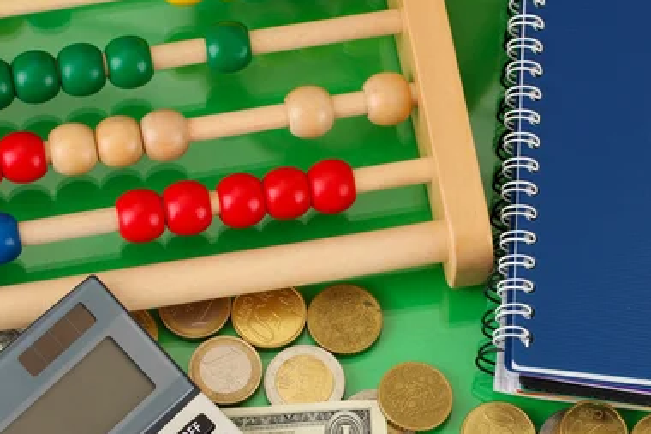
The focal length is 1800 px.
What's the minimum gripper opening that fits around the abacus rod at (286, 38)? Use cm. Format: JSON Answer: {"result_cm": 0.8}
